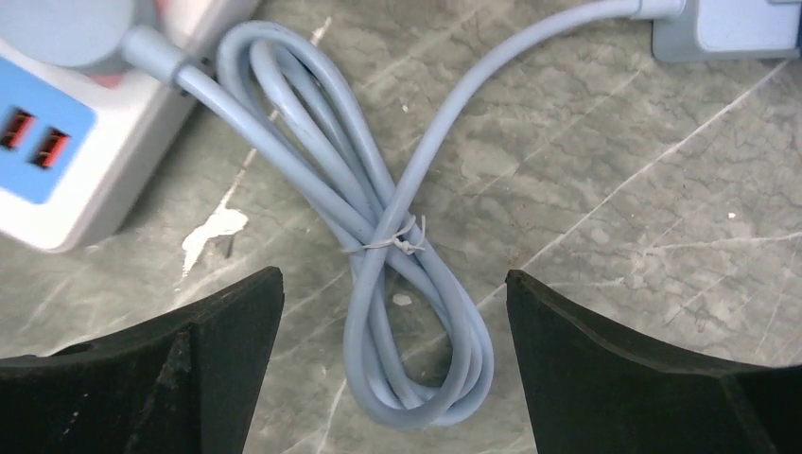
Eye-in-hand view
Query: To be placed on the plug at pixel <65, 33>, does the socket at pixel <90, 142> have to go down or up in the frame?
A: down
B: up
Result: B
Query: Looking across the image horizontally, which side of the socket at pixel <90, 142> are the gripper fingers on?
A: right
B: left
Result: A
Query: Would you say the plug at pixel <65, 33> sits to the left of the gripper?
A: No
B: Yes
Result: B
